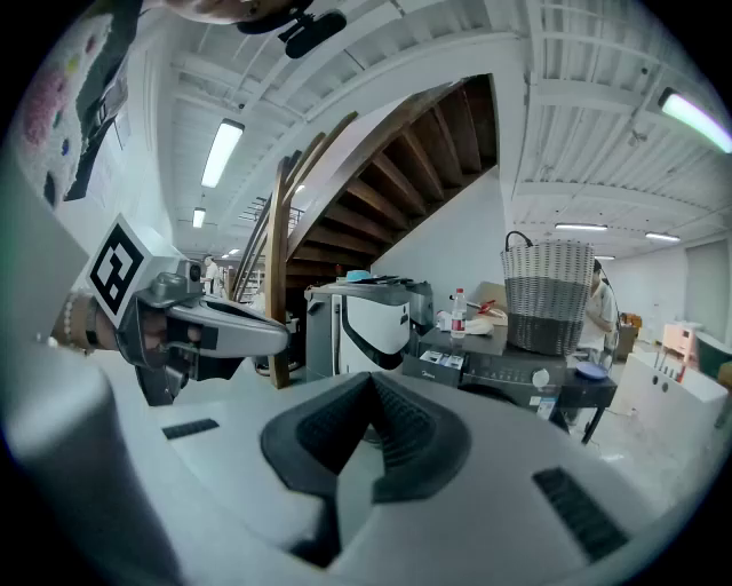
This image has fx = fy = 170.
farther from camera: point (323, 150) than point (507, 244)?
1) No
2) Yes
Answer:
2
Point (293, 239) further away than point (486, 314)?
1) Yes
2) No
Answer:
1
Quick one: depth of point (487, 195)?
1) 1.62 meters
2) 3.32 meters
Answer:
1
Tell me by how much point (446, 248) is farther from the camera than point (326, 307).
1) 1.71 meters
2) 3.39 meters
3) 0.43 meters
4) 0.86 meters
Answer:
4
